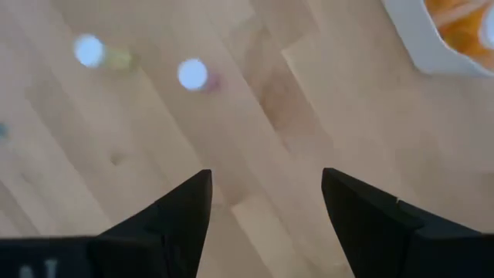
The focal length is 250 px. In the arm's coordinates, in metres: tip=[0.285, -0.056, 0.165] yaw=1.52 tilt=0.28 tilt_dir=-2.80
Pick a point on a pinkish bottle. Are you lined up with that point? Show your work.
Pinkish bottle: at (191, 74)
Going straight down, the gripper lands at: (270, 138)
Error right in the picture ≈ -0.069 m
Error up in the picture ≈ 0.062 m
Picture right, in the arm's axes = (cos(yaw), sin(yaw)) = (cos(1.52), sin(1.52)) = (0.051, 0.999)
Picture up, in the arm's axes = (-sin(yaw), cos(yaw)) = (-0.999, 0.051)
Move = error right * picture right + error up * picture up = -0.069 * (0.051, 0.999) + 0.062 * (-0.999, 0.051) = (-0.065, -0.066) m
Target = tip + move = (0.285, -0.056) + (-0.065, -0.066) = (0.220, -0.122) m
Length of the move = sqrt((-0.065)^2 + (-0.066)^2) = 0.093 m
Lined up (within 0.02 m)? 0.093 >= 0.02, so no
